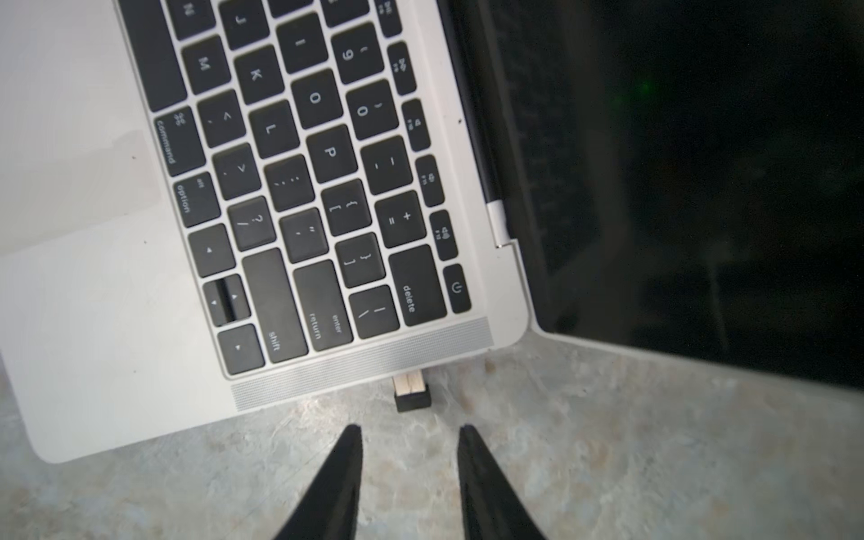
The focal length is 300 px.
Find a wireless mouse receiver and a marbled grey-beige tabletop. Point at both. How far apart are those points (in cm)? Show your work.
Wireless mouse receiver: at (412, 394), depth ≈ 12.4 cm
Marbled grey-beige tabletop: at (608, 444), depth ≈ 12.5 cm
Offset in the image plane ≈ 8.4 cm
Depth offset = 12.5 - 12.4 = 0.1 cm
Straight-line distance = sqrt(offset in the image plane^2 + depth offset^2) = sqrt(8.4^2 + 0.1^2) = 8.4 cm
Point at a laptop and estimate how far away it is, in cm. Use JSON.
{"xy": [93, 280], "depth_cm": 12.2}
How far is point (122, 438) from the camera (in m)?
0.127
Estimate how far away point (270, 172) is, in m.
0.114
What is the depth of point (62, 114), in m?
0.117
